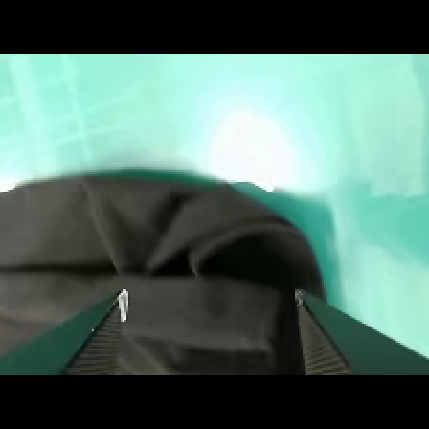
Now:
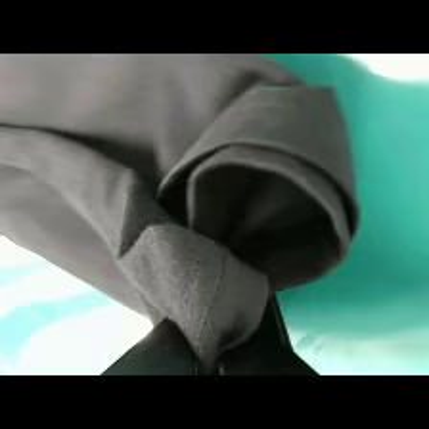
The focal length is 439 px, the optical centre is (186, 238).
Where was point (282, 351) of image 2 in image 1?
on the gripper
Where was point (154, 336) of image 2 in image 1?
on the gripper
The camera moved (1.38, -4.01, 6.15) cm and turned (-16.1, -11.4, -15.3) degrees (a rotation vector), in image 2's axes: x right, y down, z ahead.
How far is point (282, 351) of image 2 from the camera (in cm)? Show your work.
In image 1: it moves with the camera, so can't triangulate
Estimated depth ≈ 11.6 cm
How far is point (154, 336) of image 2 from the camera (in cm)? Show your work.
In image 1: it moves with the camera, so can't triangulate
Estimated depth ≈ 12.6 cm
